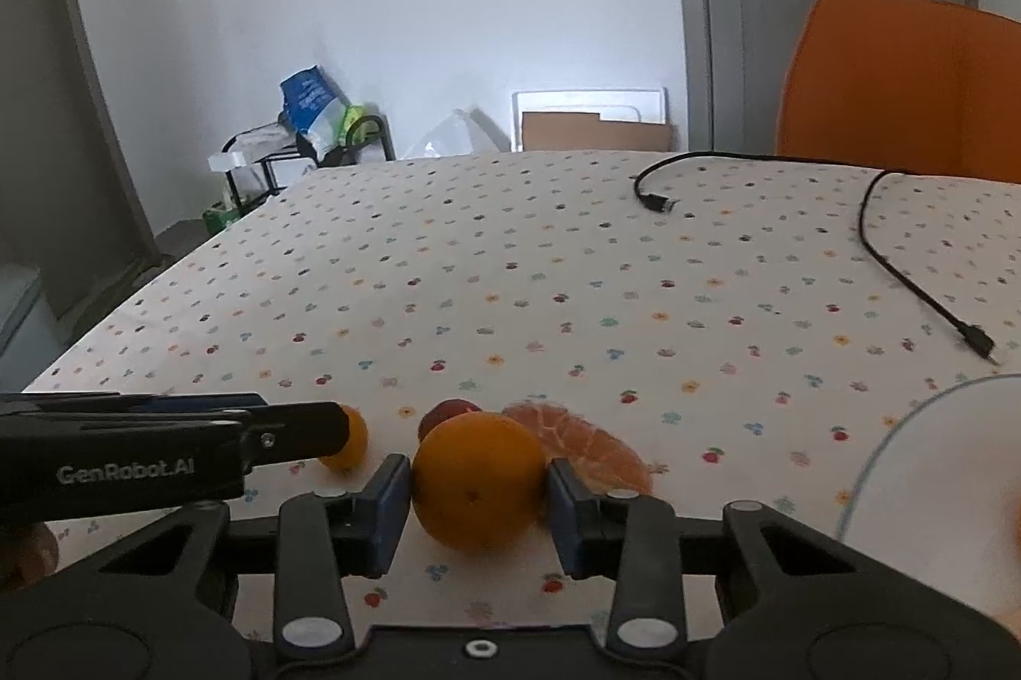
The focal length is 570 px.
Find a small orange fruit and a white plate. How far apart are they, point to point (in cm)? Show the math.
Small orange fruit: pixel (479, 470), depth ≈ 13.0 cm
White plate: pixel (934, 504), depth ≈ 13.1 cm
Gap across the image ≈ 14.4 cm
Depth gap = 13.1 − 13.0 = 0.1 cm
Distance = √(gap across the image² + depth gap²) = √(14.4² + 0.1²) = 14.4 cm
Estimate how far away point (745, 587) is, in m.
0.068
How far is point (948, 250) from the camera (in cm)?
27.5
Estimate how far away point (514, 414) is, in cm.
20.9
